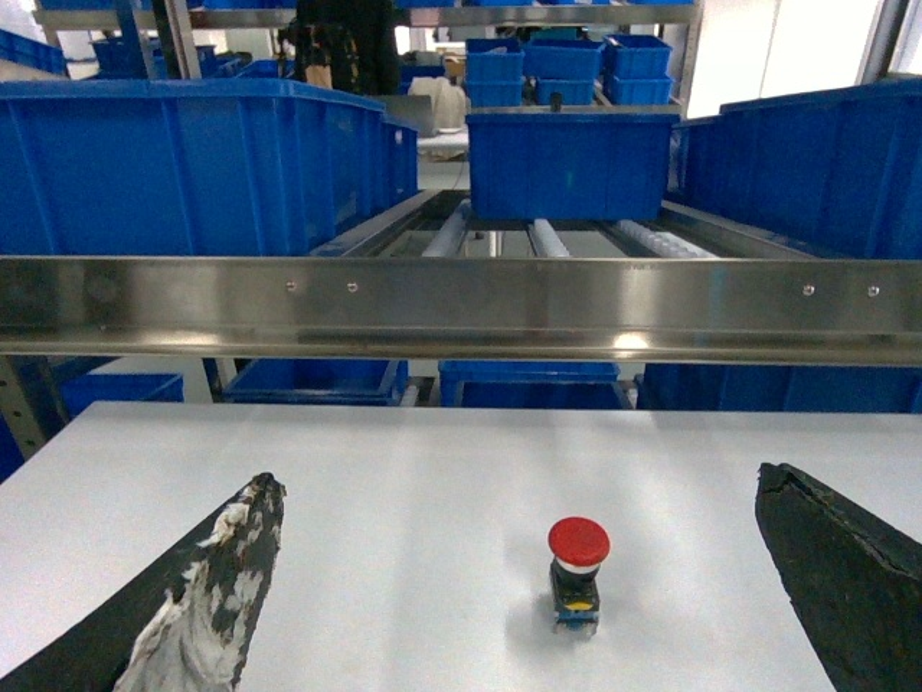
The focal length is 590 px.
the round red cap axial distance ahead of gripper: 18 centimetres.
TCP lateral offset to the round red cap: 6 centimetres to the right.
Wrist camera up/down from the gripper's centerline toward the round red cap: Down.
